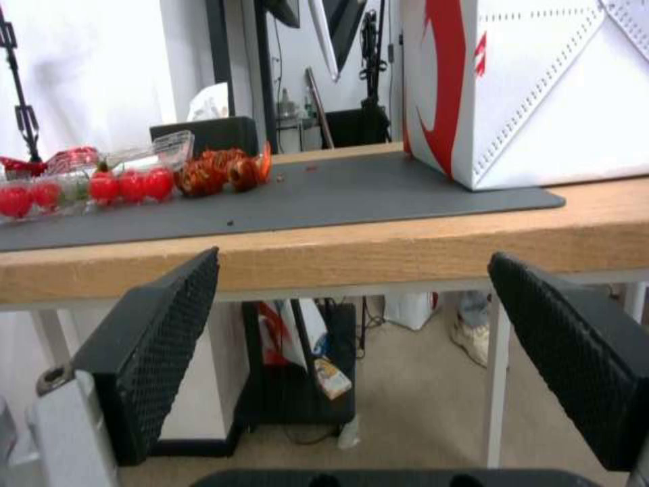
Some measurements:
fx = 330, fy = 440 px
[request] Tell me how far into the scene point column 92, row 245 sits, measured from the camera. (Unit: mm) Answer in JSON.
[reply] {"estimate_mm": 255}
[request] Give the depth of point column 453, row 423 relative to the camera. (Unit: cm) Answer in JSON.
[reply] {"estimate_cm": 116.5}
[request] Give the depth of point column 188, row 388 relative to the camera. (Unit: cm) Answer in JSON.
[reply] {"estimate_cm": 109.7}
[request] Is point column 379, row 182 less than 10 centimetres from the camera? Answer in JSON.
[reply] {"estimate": false}
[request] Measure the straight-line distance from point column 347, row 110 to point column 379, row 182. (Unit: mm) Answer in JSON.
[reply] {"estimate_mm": 2573}
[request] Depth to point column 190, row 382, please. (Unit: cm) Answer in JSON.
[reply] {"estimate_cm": 109.1}
